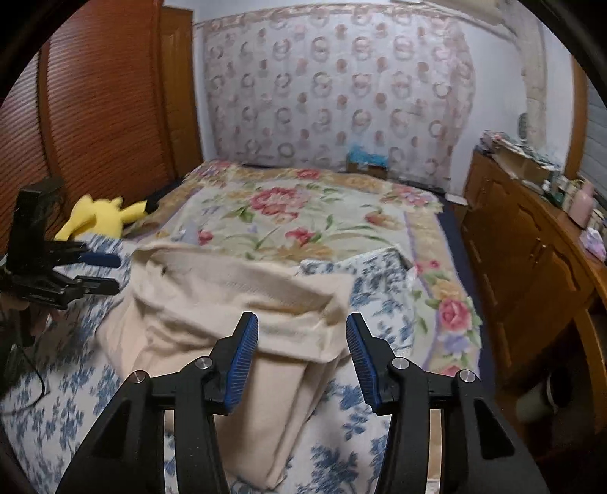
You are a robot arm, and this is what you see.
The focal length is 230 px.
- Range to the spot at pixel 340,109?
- ~5.2 ft
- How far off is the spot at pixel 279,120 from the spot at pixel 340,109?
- ~1.7 ft
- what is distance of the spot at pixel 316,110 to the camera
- ~5.4 ft
